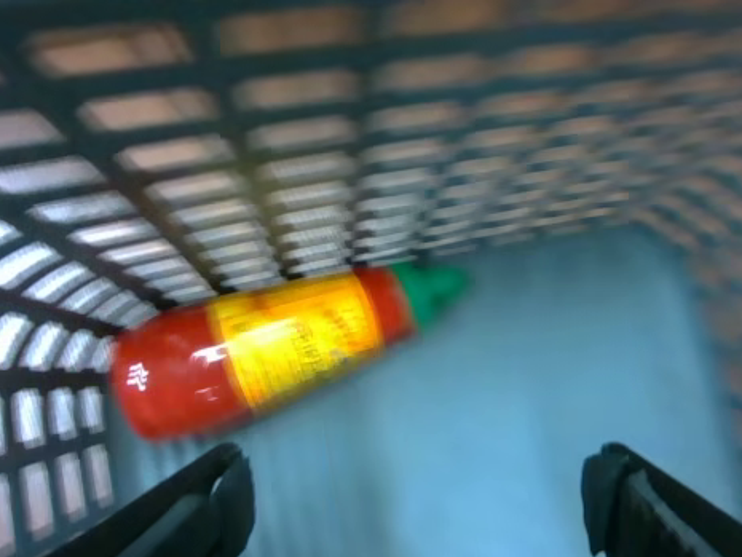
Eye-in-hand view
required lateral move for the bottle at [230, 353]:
left
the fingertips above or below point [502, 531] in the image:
above
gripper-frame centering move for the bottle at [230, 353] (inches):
left by 3.4, then down by 2.2
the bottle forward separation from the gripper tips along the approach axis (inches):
4.9
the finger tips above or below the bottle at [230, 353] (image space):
below
